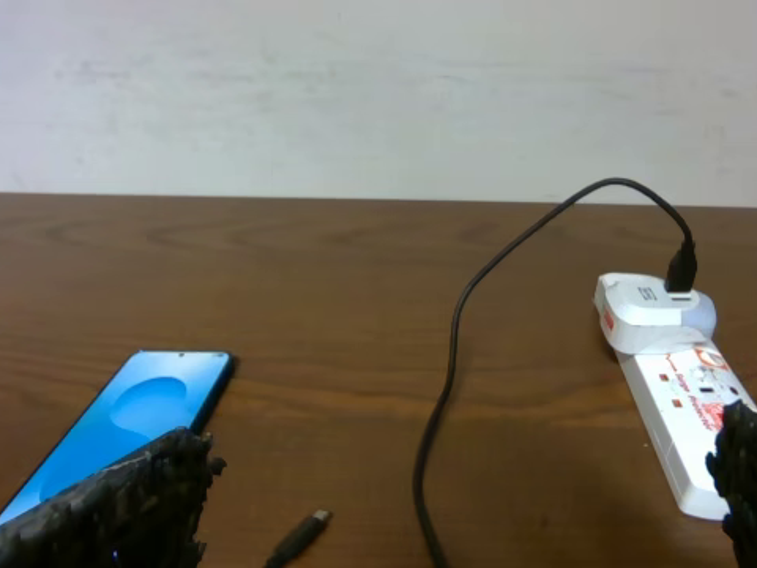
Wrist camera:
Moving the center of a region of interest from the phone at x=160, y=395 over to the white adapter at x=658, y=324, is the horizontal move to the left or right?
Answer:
Right.
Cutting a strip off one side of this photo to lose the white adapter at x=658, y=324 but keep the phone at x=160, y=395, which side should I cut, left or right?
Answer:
Right.
